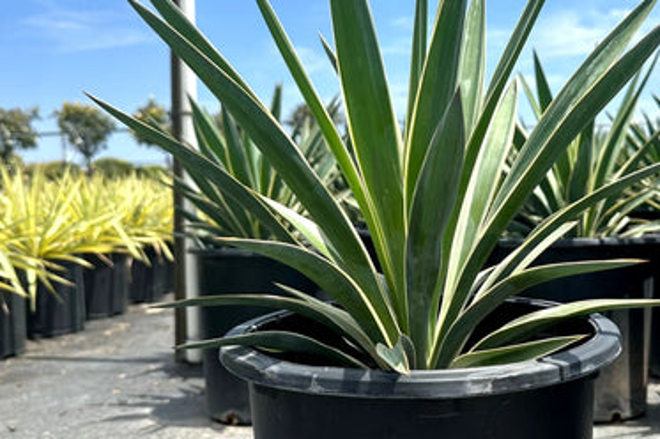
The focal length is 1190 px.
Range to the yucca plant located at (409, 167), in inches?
38.7

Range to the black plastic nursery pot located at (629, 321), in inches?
62.2

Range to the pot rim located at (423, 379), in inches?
36.4

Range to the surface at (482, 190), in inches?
41.7

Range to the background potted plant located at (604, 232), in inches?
64.7

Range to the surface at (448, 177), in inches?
36.8

